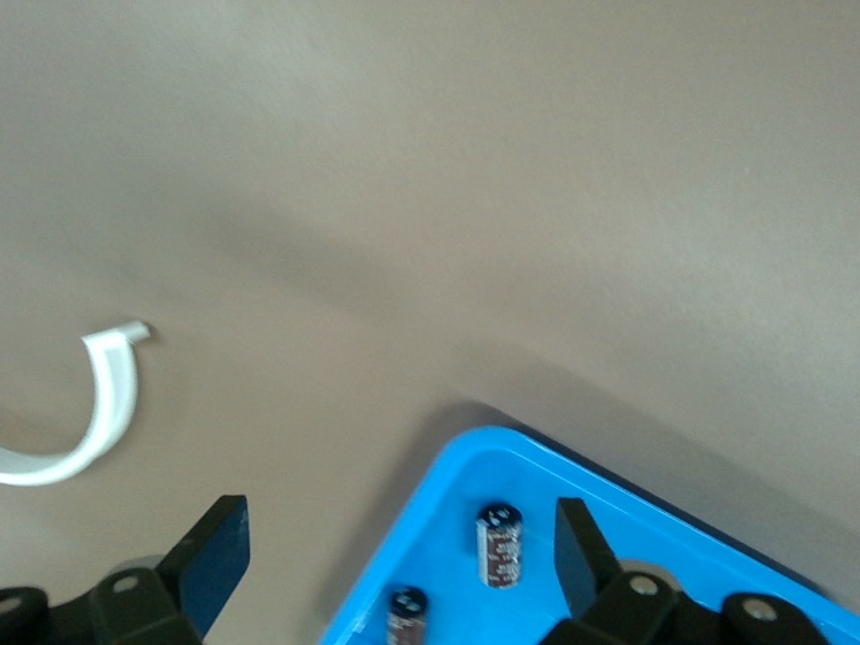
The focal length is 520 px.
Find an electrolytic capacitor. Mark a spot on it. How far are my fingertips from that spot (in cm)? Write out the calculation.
Where the fingertips would meet: pixel (401, 525), depth ≈ 16.4 cm
Electrolytic capacitor: pixel (500, 520), depth ≈ 33.7 cm
Forward = object depth - fingertip depth = 33.7 - 16.4 = 17.3 cm
Right of the fingertips ≈ 5.3 cm
Down from the fingertips ≈ 6.3 cm
Distance = sqrt(forward^2 + right^2 + down^2) = sqrt(17.3^2 + 5.3^2 + 6.3^2) = 19.2 cm
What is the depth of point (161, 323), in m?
0.341
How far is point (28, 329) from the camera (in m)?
0.349
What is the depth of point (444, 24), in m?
0.283
